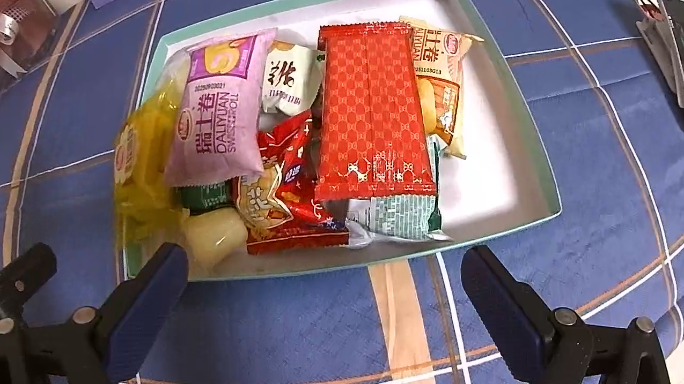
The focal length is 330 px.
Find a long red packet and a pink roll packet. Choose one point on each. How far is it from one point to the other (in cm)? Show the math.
Long red packet: pixel (374, 140), depth ≈ 16.8 cm
Pink roll packet: pixel (215, 147), depth ≈ 16.6 cm
Gap in the image plane ≈ 8.2 cm
Depth gap = 16.8 - 16.6 = 0.2 cm
Distance = √(gap in the image plane² + depth gap²) = √(8.2² + 0.2²) = 8.2 cm
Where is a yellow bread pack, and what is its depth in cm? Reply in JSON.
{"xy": [439, 50], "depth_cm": 20.4}
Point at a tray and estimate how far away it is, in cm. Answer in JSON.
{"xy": [502, 190], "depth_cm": 19.9}
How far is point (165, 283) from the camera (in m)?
0.086
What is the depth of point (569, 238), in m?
0.175
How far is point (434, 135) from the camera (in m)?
0.192
